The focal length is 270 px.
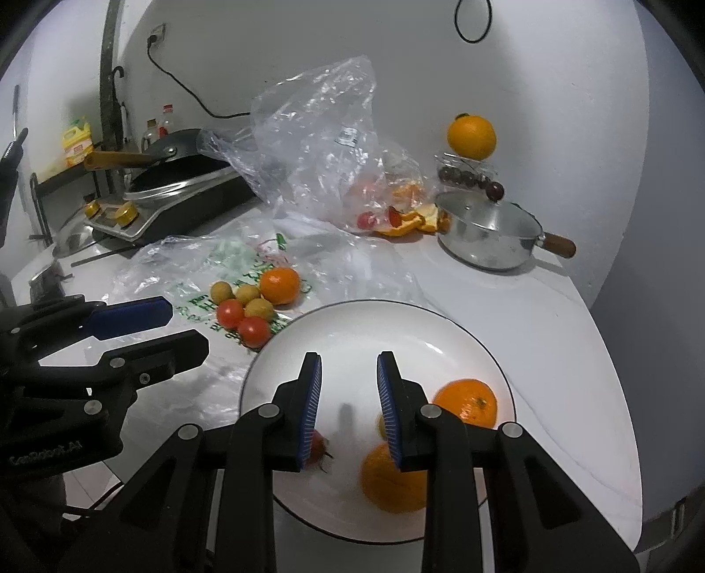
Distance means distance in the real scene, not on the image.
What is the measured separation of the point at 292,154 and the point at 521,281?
0.369 m

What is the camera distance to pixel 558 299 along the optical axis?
28.9cm

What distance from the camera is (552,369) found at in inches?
7.91

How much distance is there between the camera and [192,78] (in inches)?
21.81

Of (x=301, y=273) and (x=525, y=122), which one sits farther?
(x=525, y=122)

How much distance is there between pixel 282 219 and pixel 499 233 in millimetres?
264

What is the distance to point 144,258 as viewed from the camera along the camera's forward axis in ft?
0.833

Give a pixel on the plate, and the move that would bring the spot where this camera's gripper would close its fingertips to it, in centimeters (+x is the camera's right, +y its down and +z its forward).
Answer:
(353,326), offset (0.3, -0.5, 8.9)

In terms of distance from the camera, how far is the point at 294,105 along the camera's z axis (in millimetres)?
308

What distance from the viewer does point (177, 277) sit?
29.5 centimetres

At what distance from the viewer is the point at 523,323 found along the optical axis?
255mm

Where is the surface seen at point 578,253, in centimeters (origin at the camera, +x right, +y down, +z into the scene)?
(62.7, -9.5, 53.8)

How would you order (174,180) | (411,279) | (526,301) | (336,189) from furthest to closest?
(174,180), (336,189), (526,301), (411,279)

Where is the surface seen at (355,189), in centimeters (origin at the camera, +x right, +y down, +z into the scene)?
(1.0, -13.8, 36.3)

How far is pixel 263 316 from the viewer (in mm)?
237

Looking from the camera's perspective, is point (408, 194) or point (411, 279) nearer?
point (411, 279)

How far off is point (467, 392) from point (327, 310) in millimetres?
120

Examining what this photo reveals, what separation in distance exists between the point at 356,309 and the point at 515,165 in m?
0.560
